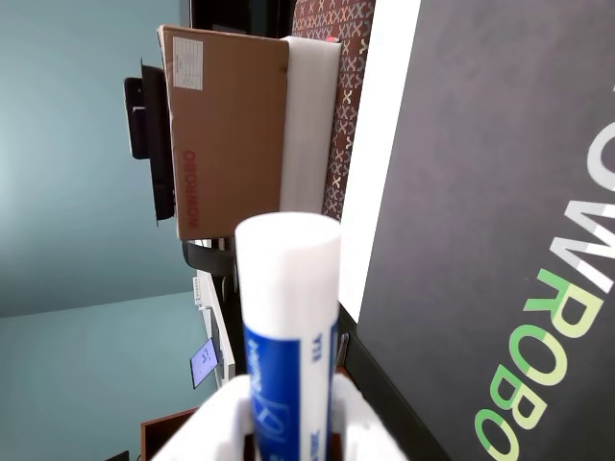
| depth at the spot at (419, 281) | 33.1 cm |
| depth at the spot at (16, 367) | 221.4 cm |
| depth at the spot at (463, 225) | 27.7 cm |
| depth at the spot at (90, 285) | 261.4 cm |
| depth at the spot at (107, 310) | 271.4 cm |
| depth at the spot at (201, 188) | 67.6 cm |
